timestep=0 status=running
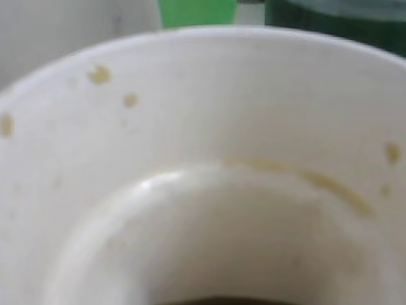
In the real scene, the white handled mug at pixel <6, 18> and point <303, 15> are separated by 0.08 m, point to point.
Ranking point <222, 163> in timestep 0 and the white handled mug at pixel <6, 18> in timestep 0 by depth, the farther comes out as the white handled mug at pixel <6, 18> in timestep 0.
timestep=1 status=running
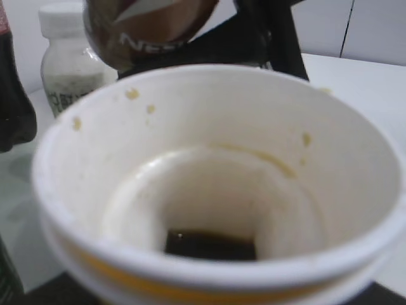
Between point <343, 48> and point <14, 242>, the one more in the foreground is point <14, 242>.
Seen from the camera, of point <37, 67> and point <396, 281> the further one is point <37, 67>.
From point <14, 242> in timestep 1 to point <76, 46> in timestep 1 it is 0.15 m.
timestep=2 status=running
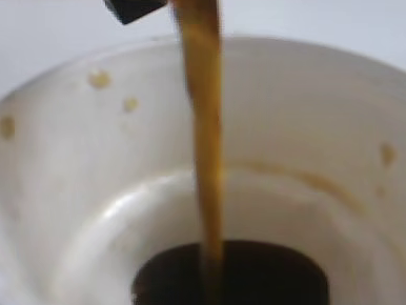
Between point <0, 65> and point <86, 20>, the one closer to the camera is point <0, 65>.
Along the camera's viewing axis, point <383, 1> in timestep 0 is 0.11 m out.
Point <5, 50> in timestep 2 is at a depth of 0.41 m.
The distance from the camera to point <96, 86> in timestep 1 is 0.24 m.
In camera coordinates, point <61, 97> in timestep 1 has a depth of 0.23 m.
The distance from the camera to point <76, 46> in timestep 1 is 0.23 m.
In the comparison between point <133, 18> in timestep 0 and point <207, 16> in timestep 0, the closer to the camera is point <133, 18> in timestep 0.
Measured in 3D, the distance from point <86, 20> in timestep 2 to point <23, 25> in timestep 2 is 0.05 m.
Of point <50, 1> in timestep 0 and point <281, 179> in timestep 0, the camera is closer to point <281, 179> in timestep 0.
